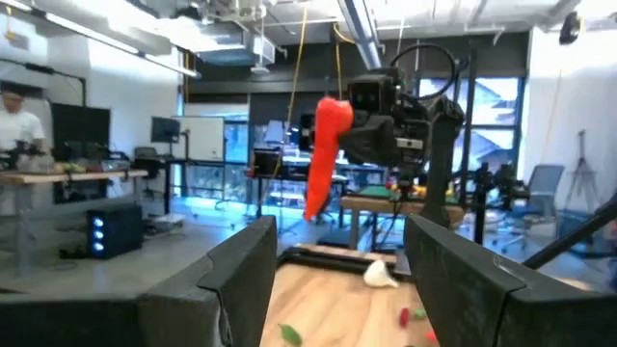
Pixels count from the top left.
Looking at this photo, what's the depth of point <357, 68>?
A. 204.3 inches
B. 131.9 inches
A
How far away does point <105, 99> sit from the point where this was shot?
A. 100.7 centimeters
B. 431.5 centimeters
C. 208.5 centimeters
B
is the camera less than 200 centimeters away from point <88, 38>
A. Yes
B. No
B
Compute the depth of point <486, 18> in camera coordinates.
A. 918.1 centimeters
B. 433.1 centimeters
B
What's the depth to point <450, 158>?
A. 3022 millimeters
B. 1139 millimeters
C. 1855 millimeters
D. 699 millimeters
D
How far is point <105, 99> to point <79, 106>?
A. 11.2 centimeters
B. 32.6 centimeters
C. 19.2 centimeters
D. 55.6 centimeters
D
